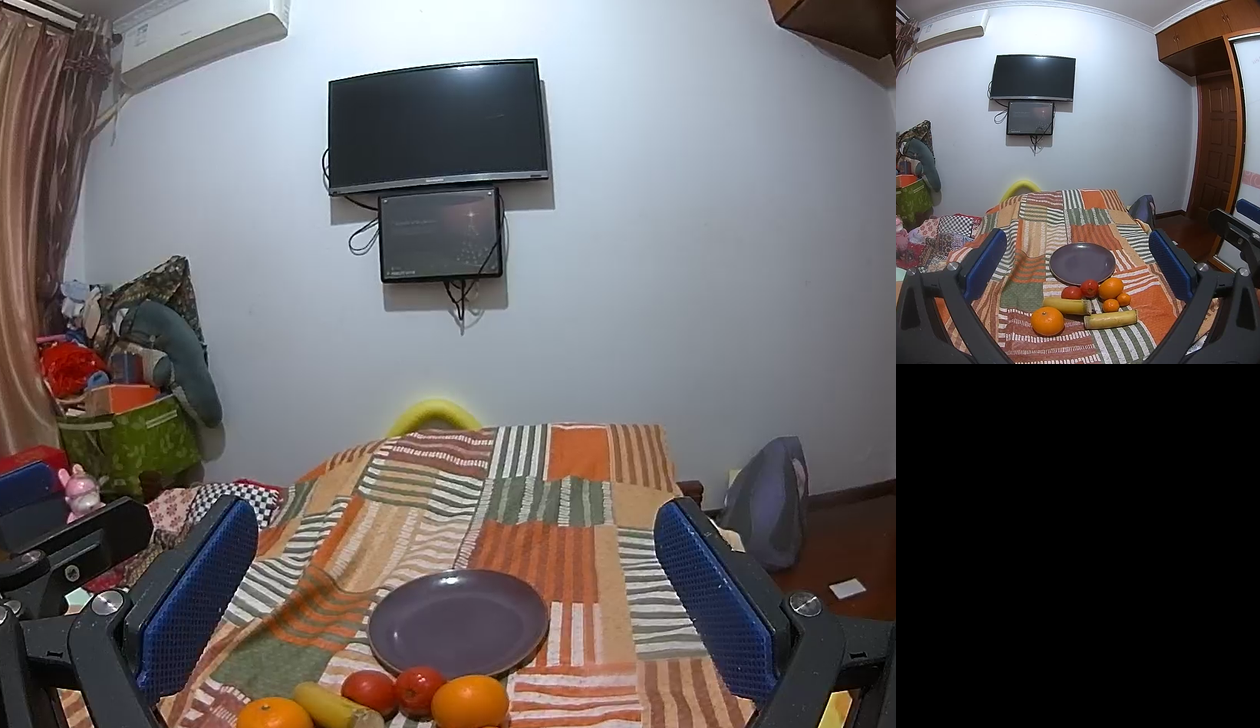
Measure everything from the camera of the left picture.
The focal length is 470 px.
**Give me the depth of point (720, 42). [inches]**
about 49.8 inches

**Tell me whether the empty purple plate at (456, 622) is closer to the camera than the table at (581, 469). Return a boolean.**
true

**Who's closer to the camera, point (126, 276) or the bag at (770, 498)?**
the bag at (770, 498)

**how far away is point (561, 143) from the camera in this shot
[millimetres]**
about 1429 millimetres

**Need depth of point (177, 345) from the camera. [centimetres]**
about 156.3 centimetres

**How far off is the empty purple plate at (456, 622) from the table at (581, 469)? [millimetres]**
about 400 millimetres

